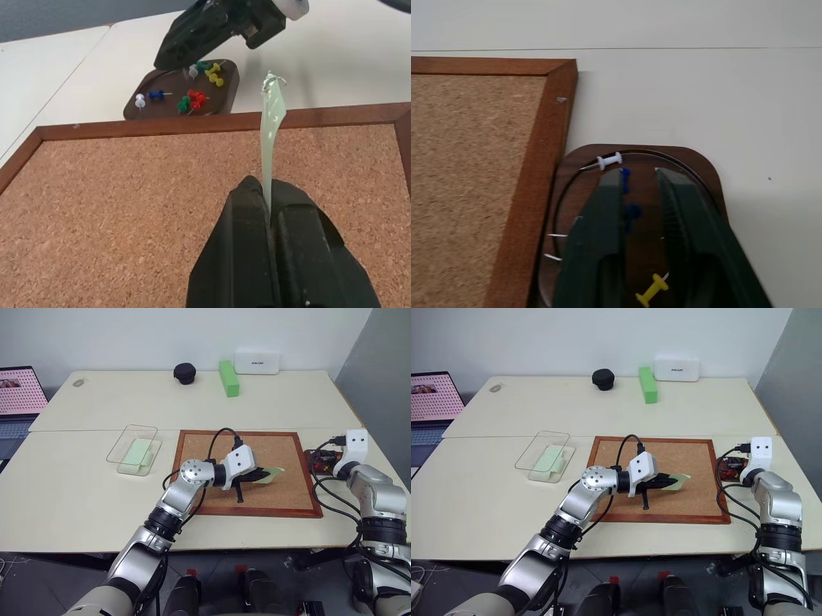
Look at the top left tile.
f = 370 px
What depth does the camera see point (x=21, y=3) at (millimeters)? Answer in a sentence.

In camera coordinates, point (x=21, y=3) has a depth of 725 millimeters.

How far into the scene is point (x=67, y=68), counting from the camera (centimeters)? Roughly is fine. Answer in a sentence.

In this image, the depth of point (x=67, y=68) is roughly 45 centimeters.

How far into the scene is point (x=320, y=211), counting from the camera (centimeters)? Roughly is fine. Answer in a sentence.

From the viewpoint of this photo, point (x=320, y=211) is 8 centimeters away.

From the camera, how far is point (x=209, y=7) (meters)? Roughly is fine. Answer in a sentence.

The distance between the lens and point (x=209, y=7) is 0.24 meters.

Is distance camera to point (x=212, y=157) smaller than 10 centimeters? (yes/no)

No.

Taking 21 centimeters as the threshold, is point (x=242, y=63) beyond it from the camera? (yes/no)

Yes.

